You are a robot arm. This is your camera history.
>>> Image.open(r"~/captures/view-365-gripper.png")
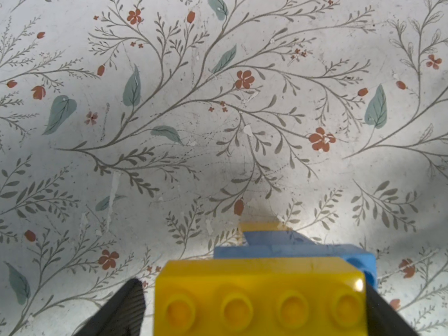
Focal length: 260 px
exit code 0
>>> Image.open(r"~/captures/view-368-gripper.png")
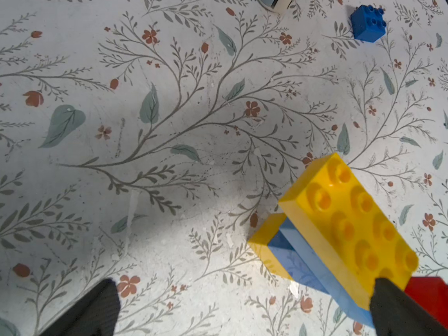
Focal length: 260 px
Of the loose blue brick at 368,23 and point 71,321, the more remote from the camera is the loose blue brick at 368,23.
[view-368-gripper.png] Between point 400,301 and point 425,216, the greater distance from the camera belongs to point 425,216.
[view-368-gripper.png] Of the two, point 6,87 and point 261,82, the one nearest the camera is point 6,87.
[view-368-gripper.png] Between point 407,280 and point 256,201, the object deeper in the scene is point 256,201.
